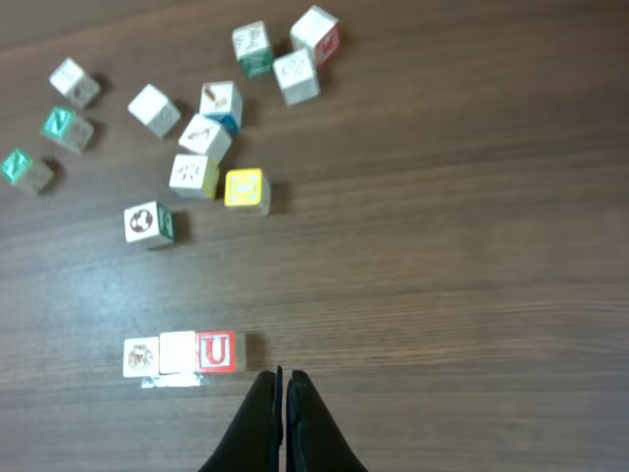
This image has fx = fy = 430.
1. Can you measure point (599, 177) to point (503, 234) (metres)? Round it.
The distance is about 0.08m.
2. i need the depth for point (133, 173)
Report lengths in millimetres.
Roughly 396mm from the viewpoint.
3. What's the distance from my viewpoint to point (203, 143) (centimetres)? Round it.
Looks like 36cm.
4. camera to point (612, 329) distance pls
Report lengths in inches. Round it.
Roughly 12in.
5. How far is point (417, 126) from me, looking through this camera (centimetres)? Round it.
Estimated at 37cm.
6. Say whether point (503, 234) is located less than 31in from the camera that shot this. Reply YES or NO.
YES
